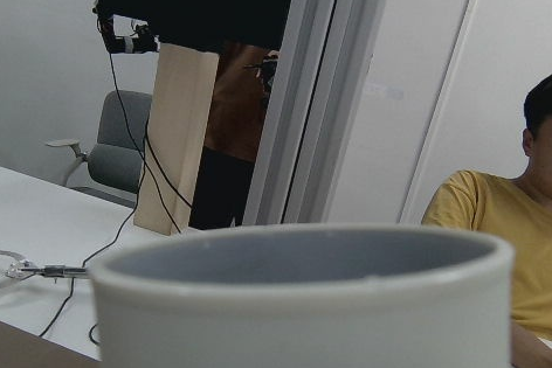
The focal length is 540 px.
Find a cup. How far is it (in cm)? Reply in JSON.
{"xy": [291, 358], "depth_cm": 10.3}
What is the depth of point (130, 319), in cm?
11.1
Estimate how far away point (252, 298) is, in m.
0.102
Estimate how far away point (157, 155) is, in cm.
114.5
